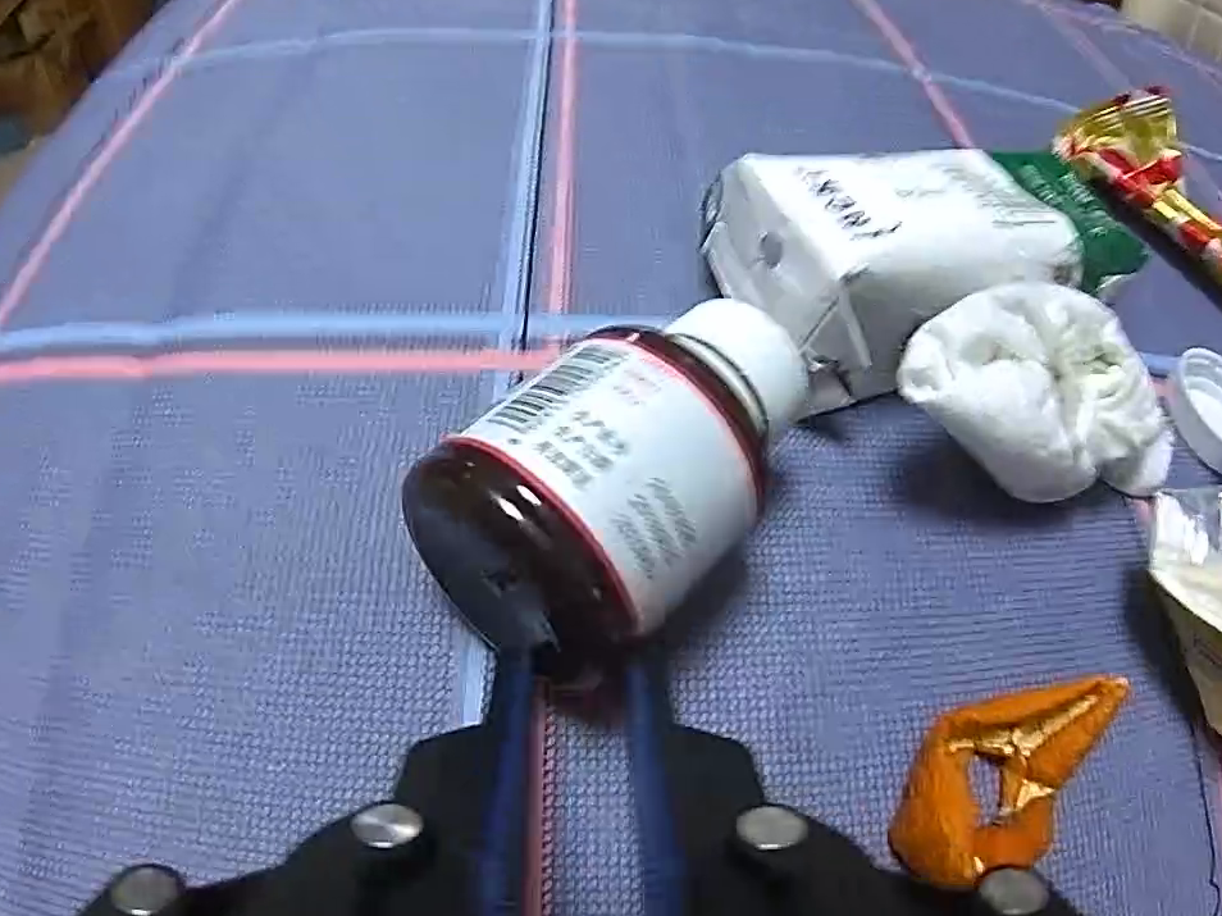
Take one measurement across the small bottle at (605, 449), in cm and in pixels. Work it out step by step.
Physical span: about 3.9 cm
Endpoints: (546, 369), (701, 577)
Span in pixels = sqrt((701 - 546)^2 + (577 - 369)^2) = 259 px
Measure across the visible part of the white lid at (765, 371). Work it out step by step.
Physical span: about 2.7 cm
Endpoints: (698, 303), (804, 411)
Span in pixels = sqrt((804 - 698)^2 + (411 - 303)^2) = 151 px
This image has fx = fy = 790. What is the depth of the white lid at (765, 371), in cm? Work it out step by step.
Depth = focal length * physical span / span in pixels = 790 * 2.7 / 151 = 14.1 cm
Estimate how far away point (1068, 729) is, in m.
0.121
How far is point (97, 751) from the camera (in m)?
0.121
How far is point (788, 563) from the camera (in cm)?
15.0
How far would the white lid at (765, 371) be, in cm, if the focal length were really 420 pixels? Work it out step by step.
Depth = focal length * physical span / span in pixels = 420 * 2.7 / 151 = 7.5 cm
